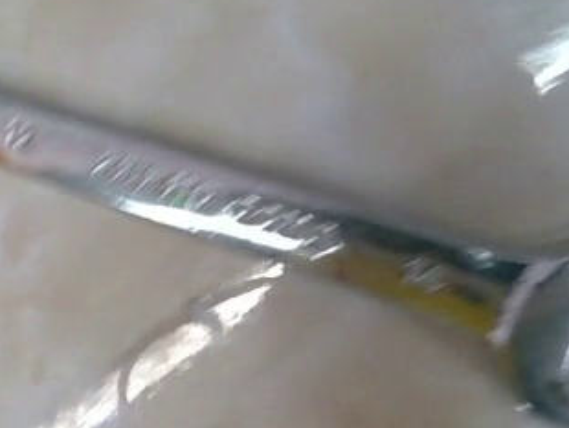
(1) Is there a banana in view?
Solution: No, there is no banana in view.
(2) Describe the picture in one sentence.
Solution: A blurry close-up shows a shiny metal tool with raised lettering lying across a pale, glossy surface.
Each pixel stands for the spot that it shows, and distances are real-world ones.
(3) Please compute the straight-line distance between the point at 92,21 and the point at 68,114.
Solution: about 1.6 centimetres
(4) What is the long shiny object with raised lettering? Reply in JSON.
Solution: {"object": "wrench"}
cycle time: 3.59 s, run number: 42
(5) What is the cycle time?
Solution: 3.59 s
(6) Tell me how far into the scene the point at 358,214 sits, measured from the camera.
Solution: about 11.2 centimetres
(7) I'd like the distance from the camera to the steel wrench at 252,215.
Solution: about 11.5 centimetres
